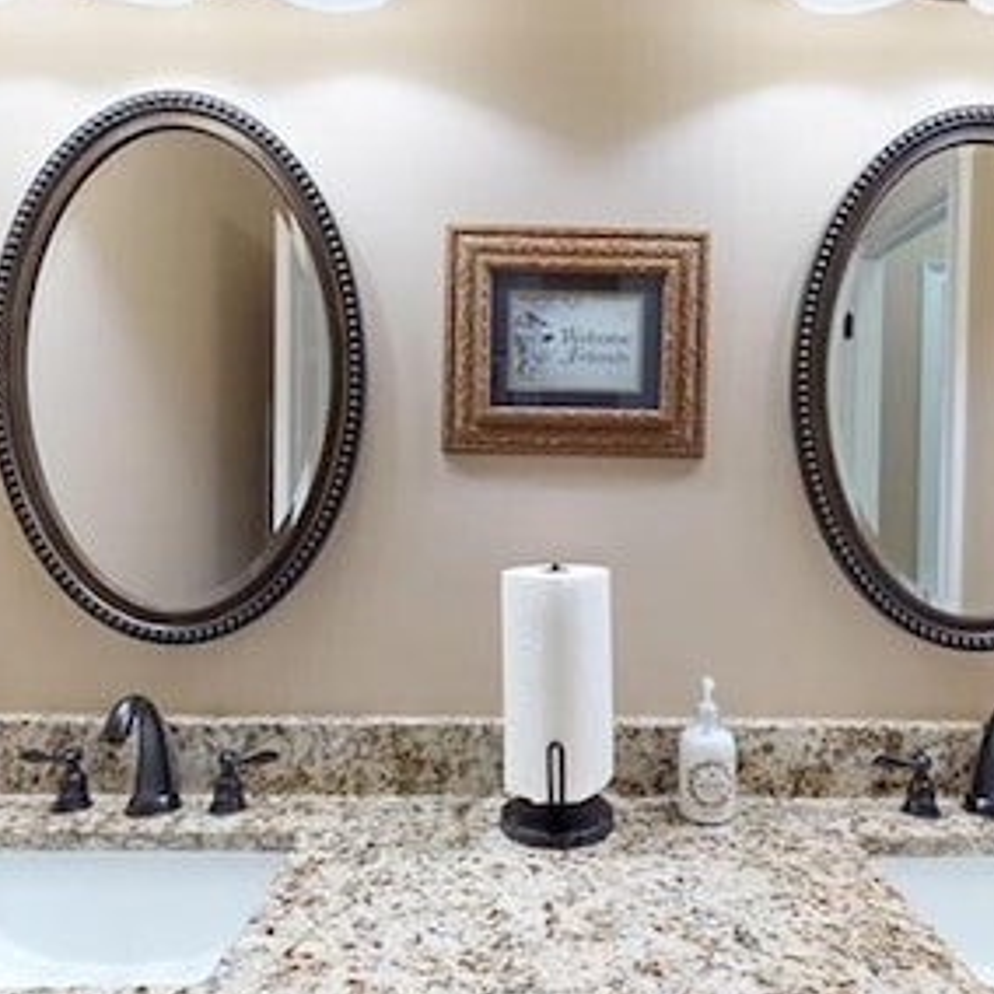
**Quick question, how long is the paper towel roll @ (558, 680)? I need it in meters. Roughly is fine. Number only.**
0.26

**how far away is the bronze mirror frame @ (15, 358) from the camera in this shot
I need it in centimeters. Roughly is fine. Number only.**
133

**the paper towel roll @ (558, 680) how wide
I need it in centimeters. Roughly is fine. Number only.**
13

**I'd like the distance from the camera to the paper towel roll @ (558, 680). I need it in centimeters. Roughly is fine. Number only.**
117

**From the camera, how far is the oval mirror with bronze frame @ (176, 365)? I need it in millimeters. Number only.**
1333

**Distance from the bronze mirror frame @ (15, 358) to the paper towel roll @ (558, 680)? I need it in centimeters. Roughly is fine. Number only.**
80

